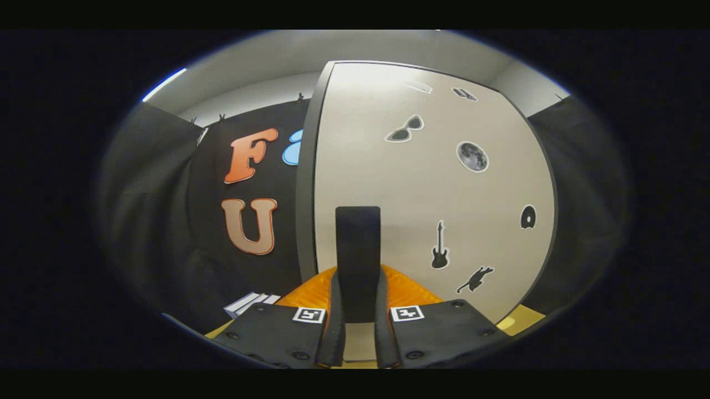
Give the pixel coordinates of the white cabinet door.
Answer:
(422,183)

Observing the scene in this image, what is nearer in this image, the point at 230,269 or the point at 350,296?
the point at 350,296

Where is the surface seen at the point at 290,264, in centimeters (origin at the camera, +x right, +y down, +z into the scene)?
(-29.5, 28.7, 71.2)

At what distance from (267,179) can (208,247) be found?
0.561 metres

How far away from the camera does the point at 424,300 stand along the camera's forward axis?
0.087 metres

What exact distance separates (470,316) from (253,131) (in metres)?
1.075

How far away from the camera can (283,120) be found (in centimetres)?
77.0

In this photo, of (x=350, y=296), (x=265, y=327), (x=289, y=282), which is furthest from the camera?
(x=289, y=282)

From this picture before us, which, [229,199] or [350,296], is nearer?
[350,296]

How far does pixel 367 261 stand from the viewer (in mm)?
124

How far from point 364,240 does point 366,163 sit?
12.1 cm

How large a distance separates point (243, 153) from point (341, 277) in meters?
0.930

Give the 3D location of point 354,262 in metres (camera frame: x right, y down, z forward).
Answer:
(-0.003, 0.045, 0.124)

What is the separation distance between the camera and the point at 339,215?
0.410 ft

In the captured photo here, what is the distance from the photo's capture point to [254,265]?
71.8 cm

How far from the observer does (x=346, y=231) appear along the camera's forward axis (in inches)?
4.90

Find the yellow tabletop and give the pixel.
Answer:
(524,320)

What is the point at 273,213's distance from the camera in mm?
728

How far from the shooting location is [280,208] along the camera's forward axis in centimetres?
72.8
